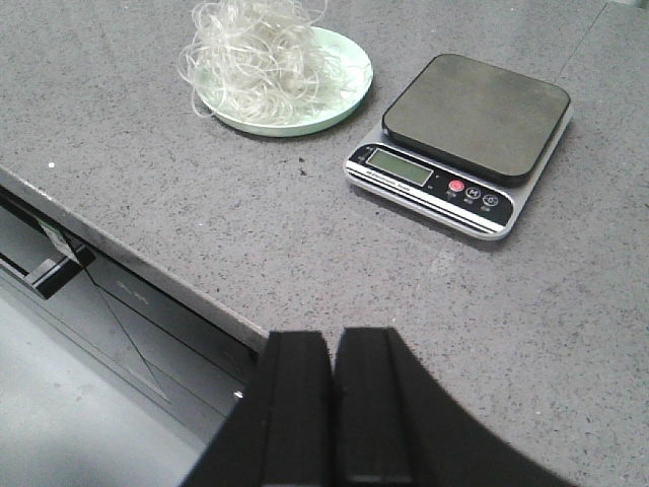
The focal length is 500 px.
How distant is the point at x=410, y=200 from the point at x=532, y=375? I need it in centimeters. Approx. 15.5 centimeters
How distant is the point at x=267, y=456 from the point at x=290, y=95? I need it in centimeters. Approx. 43.7 centimeters
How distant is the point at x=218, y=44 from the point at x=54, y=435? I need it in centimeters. Approx. 101.5 centimeters
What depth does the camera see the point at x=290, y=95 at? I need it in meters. Approx. 0.477 meters
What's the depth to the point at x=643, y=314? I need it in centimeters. Approx. 35.9 centimeters
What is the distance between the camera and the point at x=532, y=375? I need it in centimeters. Approx. 32.9 centimeters
